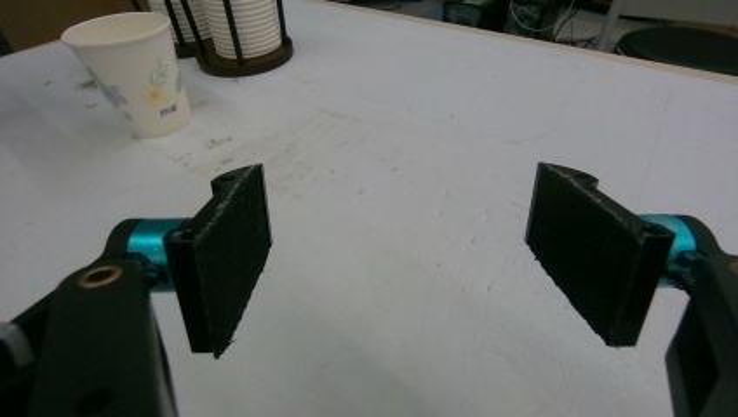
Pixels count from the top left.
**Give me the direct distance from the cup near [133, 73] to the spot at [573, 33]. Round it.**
2.15 metres

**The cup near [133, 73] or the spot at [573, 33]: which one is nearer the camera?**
the cup near [133, 73]

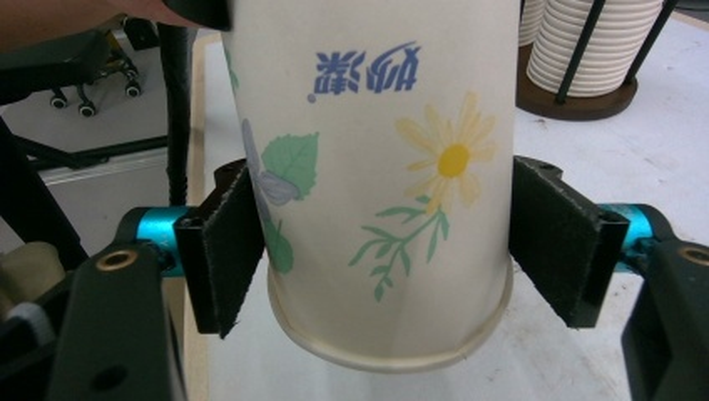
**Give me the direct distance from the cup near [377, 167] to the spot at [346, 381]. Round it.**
0.13 metres

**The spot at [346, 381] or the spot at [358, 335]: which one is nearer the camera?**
the spot at [358, 335]

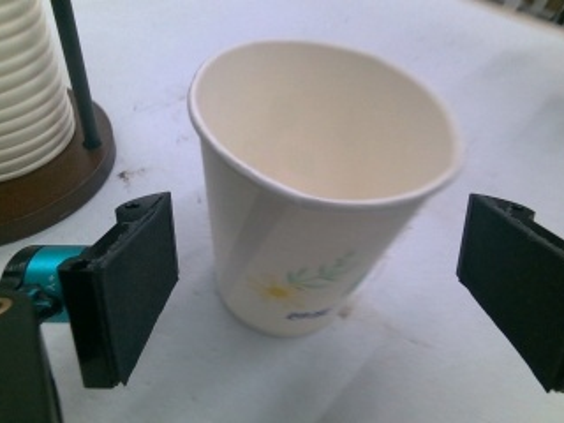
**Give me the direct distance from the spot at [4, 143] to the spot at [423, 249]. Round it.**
0.18 metres

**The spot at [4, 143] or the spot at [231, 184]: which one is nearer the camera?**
the spot at [231, 184]

